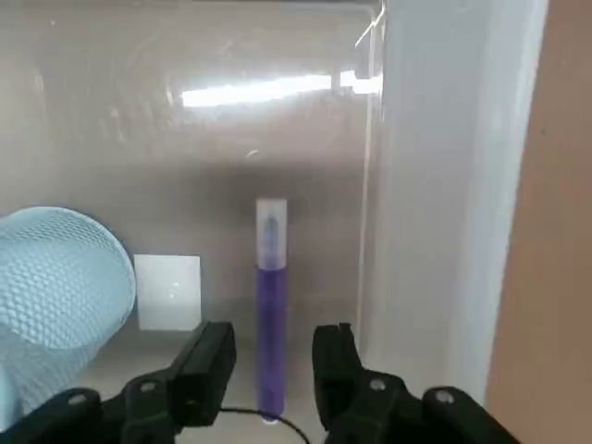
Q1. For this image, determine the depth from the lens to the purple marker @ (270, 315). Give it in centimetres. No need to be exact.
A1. 20cm.

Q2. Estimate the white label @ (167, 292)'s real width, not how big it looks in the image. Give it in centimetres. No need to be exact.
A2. 3cm.

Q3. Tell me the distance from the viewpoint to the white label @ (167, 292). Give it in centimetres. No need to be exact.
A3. 20cm.

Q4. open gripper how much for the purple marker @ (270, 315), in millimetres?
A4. 16mm.

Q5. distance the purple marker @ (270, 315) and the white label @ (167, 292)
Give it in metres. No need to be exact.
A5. 0.06m.

